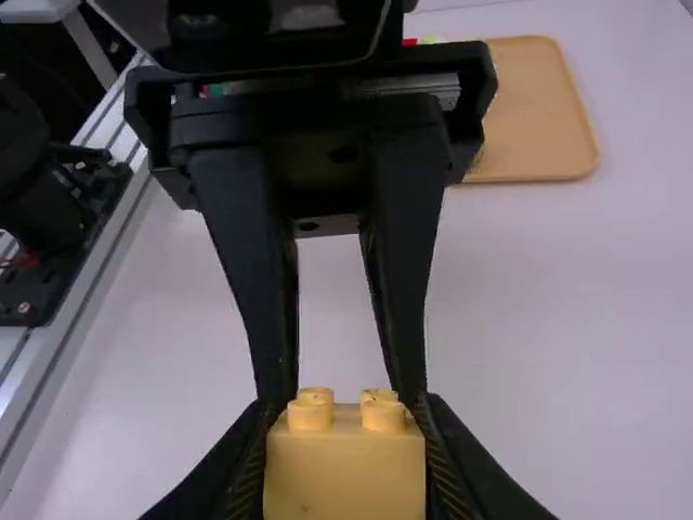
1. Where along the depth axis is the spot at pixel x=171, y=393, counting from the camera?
35.0 centimeters
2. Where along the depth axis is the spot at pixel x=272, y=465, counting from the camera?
8.2 centimeters
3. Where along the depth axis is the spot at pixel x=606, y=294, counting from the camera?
34.5 centimeters
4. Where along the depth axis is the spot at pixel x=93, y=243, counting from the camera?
41.3 centimeters
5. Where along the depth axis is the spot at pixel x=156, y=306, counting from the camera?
40.5 centimeters
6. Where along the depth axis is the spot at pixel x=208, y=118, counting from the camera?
10.7 centimeters
